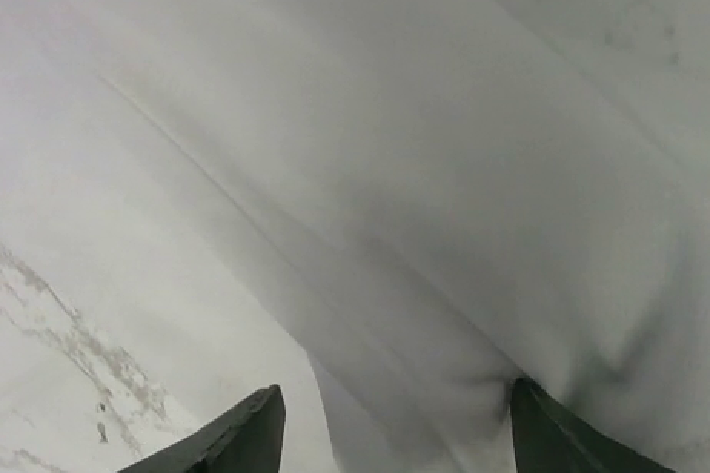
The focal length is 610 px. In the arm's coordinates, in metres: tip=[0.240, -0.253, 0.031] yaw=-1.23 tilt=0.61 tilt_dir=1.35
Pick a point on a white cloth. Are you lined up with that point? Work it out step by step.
White cloth: at (440, 155)
Where the gripper would land, going straight down: (428, 363)
Offset right in the picture ≈ 0.002 m
Offset up in the picture ≈ 0.057 m
Picture right, in the arm's axes = (cos(yaw), sin(yaw)) = (cos(-1.23), sin(-1.23)) = (0.334, -0.942)
Picture up, in the arm's axes = (-sin(yaw), cos(yaw)) = (0.942, 0.334)
Move = offset right × picture right + offset up × picture up = 0.002 × (0.334, -0.942) + 0.057 × (0.942, 0.334) = (0.054, 0.017) m
Goal = tip + move = (0.240, -0.253) + (0.054, 0.017) = (0.294, -0.236) m
Length of the move = √(0.054² + 0.017²) = 0.057 m
Lined up (within 0.02 m)? 0.057 ≥ 0.02, so no
